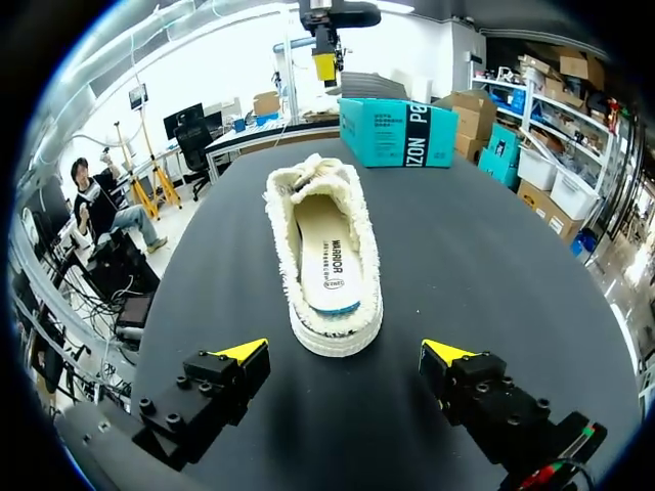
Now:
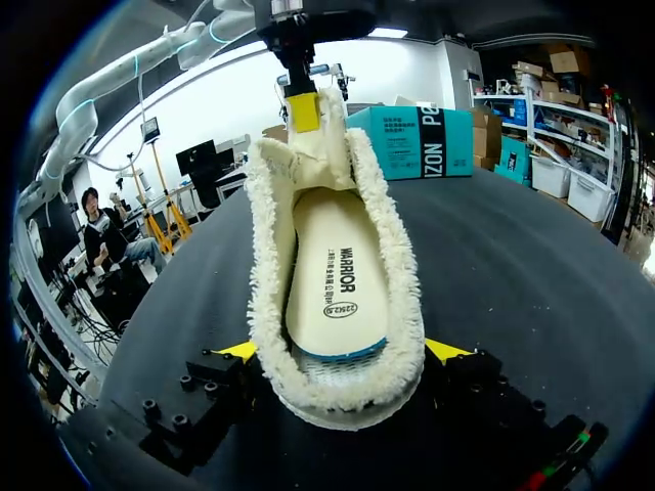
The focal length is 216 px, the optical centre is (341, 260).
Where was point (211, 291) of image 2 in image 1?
[231, 265]
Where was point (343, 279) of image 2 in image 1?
[334, 264]
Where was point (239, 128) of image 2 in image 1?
[229, 92]
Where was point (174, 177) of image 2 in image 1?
[159, 137]
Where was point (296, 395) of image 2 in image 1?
[314, 327]
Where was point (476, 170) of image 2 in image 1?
[456, 161]
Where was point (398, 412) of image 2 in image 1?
[365, 345]
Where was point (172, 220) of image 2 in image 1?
[157, 184]
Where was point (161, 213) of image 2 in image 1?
[146, 178]
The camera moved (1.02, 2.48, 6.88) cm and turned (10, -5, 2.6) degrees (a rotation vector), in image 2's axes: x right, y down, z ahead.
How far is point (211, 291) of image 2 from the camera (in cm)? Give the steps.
Same point in image 1: (231, 265)
Lens distortion: too large to triangulate
Estimated depth ≈ 17.3 cm
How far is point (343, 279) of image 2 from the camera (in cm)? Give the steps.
Same point in image 1: (334, 264)
Lens distortion: small
Without the rotation = (334, 264) rotated by (-10, 5, -2.6) degrees = (354, 302)
Shift in y = 302 − 279 = 23 px
Pixels from centre = 302 − 260 = 42 px
Depth = (focal length × move down − pixels from centre × move ahead) ÷ shift = (216 × 2.48 − 42 × 6.88) ÷ 23 = (535.68 − 288.96) ÷ 23 = 246.72 ÷ 23 = 10.7 cm
